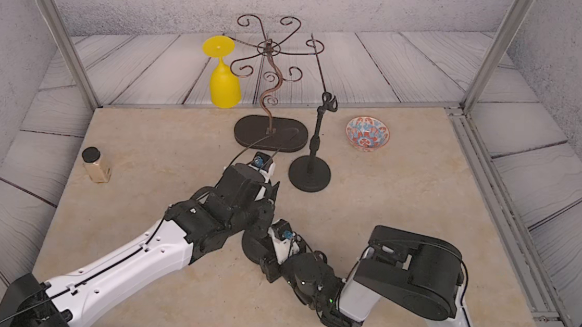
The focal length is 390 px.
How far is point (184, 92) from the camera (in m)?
1.24
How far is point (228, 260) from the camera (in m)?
0.92
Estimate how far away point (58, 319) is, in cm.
41.7
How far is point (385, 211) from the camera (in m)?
1.00
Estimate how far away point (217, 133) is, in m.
1.17
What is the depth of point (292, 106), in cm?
126.8
